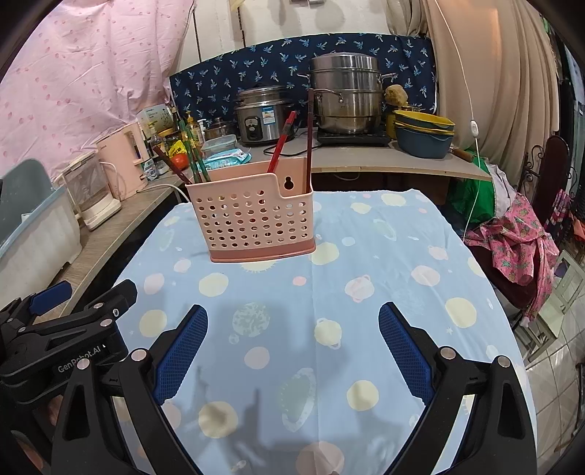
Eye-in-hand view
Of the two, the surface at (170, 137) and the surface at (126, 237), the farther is the surface at (170, 137).
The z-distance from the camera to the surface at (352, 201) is 492 mm.
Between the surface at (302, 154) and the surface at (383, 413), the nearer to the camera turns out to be the surface at (383, 413).
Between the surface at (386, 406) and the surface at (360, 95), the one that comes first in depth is the surface at (386, 406).
